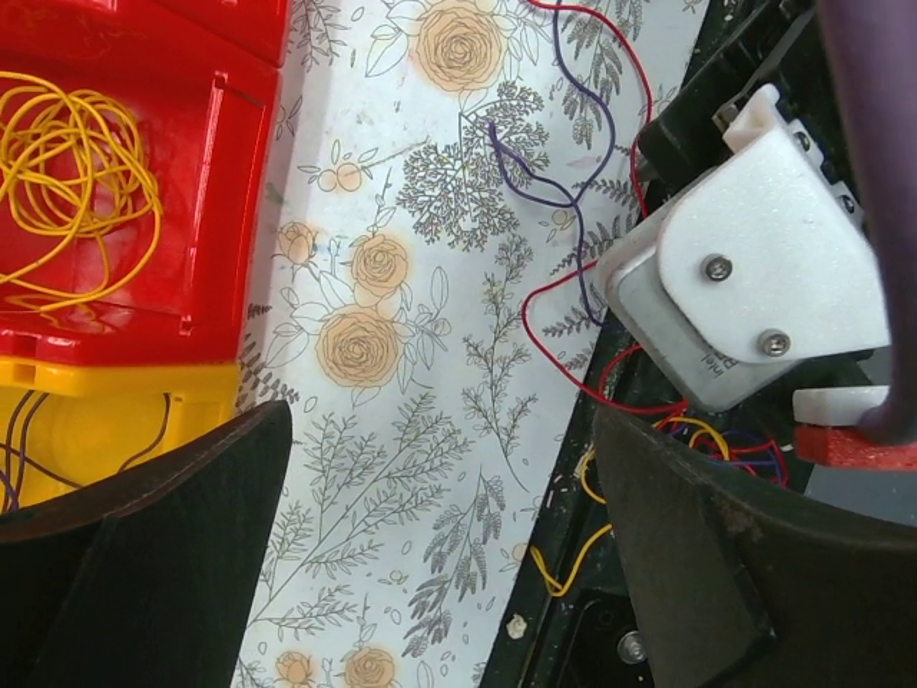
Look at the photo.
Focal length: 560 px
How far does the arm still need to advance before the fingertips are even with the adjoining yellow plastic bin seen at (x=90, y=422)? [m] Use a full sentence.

The approach-axis offset between the TCP and the adjoining yellow plastic bin seen at (x=90, y=422) is 0.056 meters.

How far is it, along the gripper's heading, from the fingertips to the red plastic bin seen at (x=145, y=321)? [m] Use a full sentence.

For the fingertips to be even with the red plastic bin seen at (x=145, y=321), the arm must advance 0.071 meters.

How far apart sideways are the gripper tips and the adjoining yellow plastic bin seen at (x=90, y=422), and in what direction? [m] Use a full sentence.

The sideways correction needed to align the end effector with the adjoining yellow plastic bin seen at (x=90, y=422) is 0.164 meters left.

